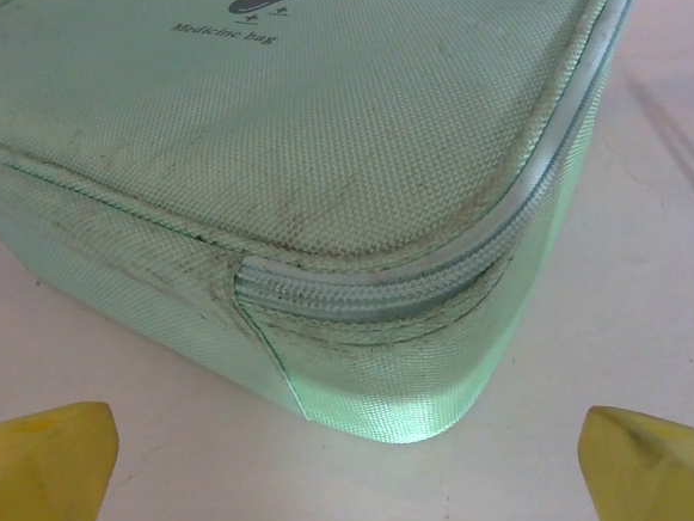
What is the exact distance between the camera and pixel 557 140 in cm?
10.5

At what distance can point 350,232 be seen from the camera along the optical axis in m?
0.09

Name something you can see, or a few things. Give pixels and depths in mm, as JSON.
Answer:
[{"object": "mint green medicine bag", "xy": [319, 153], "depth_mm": 112}]

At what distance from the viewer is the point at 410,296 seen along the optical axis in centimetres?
9.2

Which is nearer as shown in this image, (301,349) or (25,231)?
(301,349)

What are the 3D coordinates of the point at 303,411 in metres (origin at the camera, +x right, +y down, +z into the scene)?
(-0.014, 0.051, 0.157)

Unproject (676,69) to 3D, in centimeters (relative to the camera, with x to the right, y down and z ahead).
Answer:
(18.0, -10.4, 25.5)

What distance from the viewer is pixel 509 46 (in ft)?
0.42

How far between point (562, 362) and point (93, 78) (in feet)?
0.63

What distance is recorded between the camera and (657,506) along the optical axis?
7.3 centimetres

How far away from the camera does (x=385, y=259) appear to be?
89 millimetres

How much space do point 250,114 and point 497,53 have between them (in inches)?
2.74

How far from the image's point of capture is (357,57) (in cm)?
14.1

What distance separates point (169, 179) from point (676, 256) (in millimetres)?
187

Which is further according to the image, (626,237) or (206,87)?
(626,237)

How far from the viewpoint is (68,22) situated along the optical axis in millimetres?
194

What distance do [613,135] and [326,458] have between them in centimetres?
20.2

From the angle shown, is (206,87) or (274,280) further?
(206,87)
